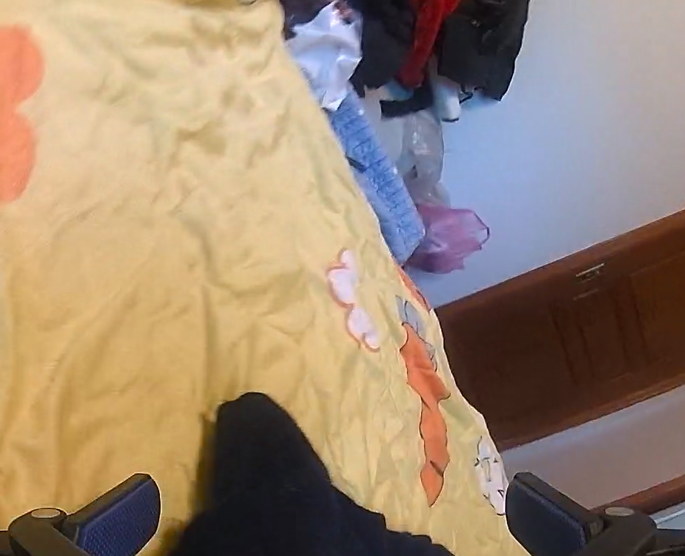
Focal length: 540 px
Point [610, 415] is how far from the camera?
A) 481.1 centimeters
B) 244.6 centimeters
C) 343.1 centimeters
B) 244.6 centimeters
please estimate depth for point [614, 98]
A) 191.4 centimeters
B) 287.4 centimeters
A) 191.4 centimeters
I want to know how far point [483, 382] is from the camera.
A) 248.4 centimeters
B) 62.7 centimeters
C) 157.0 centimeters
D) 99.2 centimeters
A) 248.4 centimeters
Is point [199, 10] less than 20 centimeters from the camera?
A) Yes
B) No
B) No
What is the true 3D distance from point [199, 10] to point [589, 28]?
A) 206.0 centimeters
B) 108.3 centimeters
A) 206.0 centimeters
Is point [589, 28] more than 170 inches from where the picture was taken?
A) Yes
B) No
B) No
